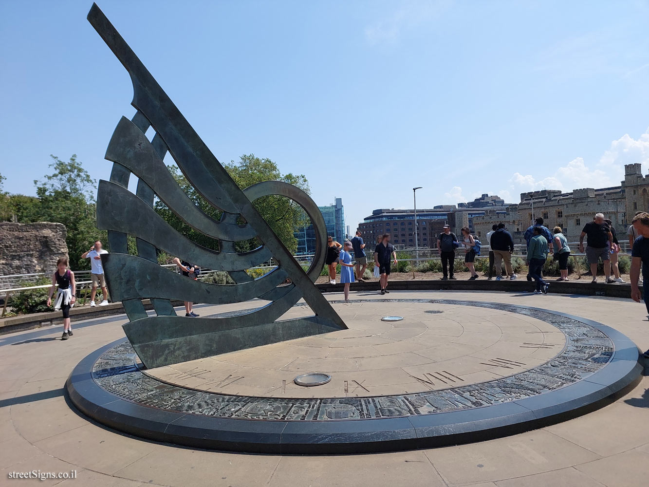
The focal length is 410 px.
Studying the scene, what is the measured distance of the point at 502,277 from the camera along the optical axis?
14.0m

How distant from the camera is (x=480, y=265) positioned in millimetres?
16344

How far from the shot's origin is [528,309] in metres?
8.91

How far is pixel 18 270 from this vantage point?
27766 mm

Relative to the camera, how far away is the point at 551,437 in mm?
3381

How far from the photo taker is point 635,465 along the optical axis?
9.45 feet

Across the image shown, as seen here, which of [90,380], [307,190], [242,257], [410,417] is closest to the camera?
[410,417]

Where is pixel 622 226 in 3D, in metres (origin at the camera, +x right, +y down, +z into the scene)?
(47.51, -2.67, 64.50)

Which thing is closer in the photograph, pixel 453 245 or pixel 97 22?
pixel 97 22

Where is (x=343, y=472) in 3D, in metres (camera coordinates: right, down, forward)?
(0.14, 1.70, 3.01)

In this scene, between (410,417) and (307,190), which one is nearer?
(410,417)

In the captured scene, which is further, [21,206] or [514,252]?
[21,206]

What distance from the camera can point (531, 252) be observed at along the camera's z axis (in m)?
11.1

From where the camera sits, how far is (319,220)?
8430mm

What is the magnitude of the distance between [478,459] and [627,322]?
617 centimetres

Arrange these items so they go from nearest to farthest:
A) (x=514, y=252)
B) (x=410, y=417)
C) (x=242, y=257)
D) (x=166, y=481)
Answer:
1. (x=166, y=481)
2. (x=410, y=417)
3. (x=242, y=257)
4. (x=514, y=252)

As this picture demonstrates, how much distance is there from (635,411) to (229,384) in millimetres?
4170

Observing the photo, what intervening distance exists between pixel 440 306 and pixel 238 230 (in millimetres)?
5808

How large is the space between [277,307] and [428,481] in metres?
4.28

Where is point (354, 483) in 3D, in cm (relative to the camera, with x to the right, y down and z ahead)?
(21, 169, 284)

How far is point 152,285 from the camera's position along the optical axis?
5504 millimetres

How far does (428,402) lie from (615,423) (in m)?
1.60

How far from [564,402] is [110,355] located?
6409 mm
